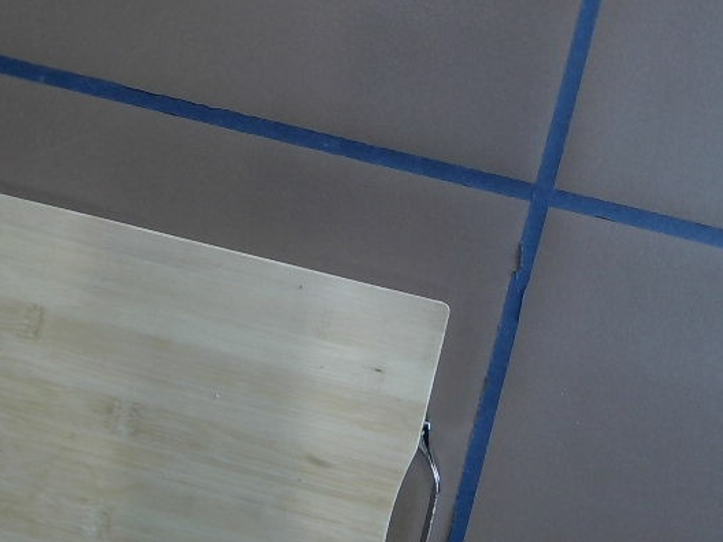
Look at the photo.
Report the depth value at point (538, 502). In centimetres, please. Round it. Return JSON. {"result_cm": 36}
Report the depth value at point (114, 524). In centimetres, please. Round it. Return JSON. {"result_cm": 34}
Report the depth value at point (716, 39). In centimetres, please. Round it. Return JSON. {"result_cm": 36}
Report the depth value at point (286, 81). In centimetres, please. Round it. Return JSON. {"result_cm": 36}
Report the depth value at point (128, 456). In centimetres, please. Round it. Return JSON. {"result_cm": 34}
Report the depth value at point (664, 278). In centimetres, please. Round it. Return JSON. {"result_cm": 36}
